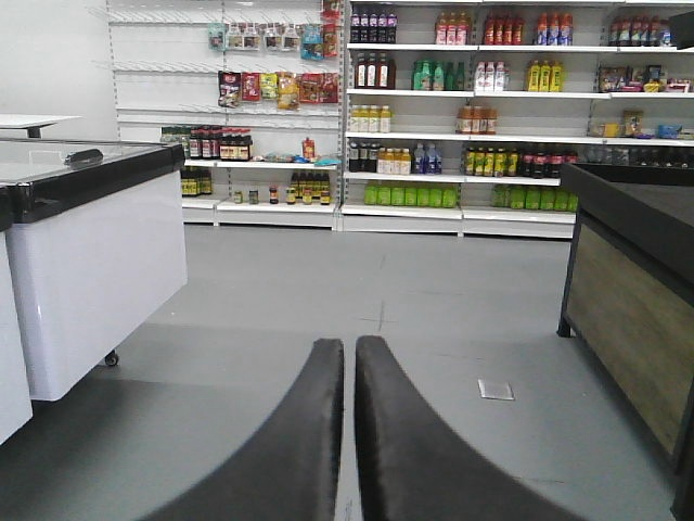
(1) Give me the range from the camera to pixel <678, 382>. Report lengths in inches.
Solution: 53.6 inches
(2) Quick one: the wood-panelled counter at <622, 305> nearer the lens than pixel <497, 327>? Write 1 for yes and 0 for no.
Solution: 1
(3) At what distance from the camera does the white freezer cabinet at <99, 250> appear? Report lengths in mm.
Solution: 1387 millimetres
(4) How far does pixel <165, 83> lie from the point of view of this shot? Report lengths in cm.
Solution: 417.2 centimetres
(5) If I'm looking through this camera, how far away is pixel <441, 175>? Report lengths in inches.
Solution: 153.9 inches
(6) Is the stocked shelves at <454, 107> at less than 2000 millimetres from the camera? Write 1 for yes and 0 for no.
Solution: 0
